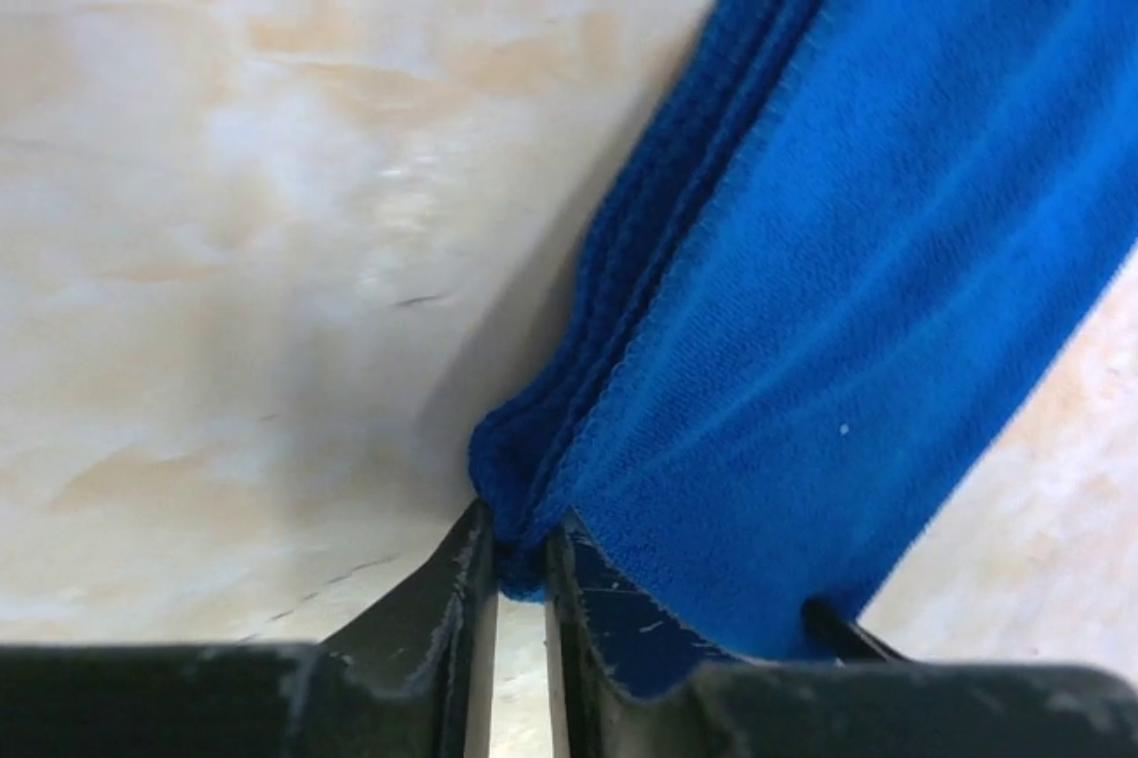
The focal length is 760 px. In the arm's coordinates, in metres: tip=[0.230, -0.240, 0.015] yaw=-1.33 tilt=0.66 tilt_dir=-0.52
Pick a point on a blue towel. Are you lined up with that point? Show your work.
Blue towel: at (908, 164)
Where the gripper would land if it went straight down: (517, 515)
Error right in the image ~ 0.094 m
Error up in the image ~ 0.063 m
Image right, in the arm's axes = (cos(yaw), sin(yaw)) = (cos(-1.33), sin(-1.33)) = (0.238, -0.971)
Image up, in the arm's axes = (-sin(yaw), cos(yaw)) = (0.971, 0.238)
Move = error right * image right + error up * image up = 0.094 * (0.238, -0.971) + 0.063 * (0.971, 0.238) = (0.084, -0.076) m
Target = tip + move = (0.230, -0.240) + (0.084, -0.076) = (0.314, -0.316) m
Distance to move = sqrt(0.084**2 + (-0.076)**2) = 0.113 m
Lined up (within 0.02 m)? 0.113 >= 0.02, so no
